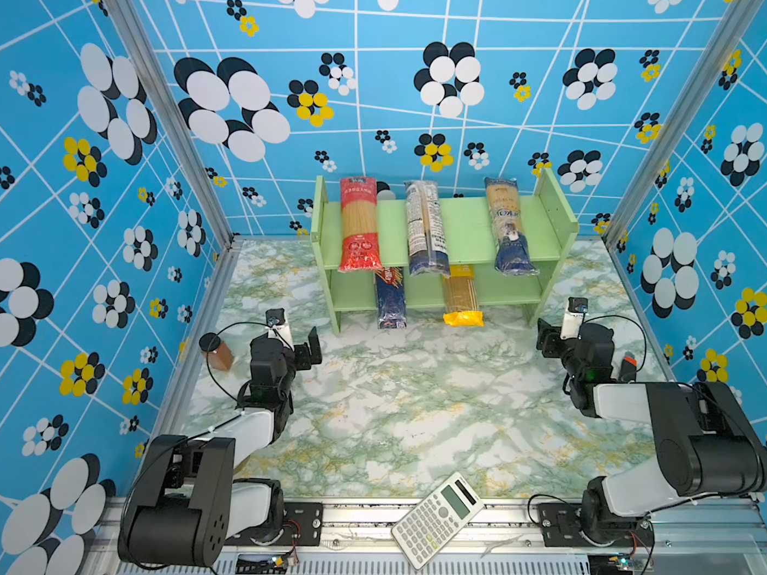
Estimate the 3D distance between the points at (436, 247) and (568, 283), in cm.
52.5
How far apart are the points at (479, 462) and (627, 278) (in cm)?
73.0
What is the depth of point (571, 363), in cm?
79.1
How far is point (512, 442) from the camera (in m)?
0.847
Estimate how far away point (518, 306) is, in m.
1.065
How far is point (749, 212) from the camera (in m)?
0.775
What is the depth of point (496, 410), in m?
0.894
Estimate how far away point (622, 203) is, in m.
1.148
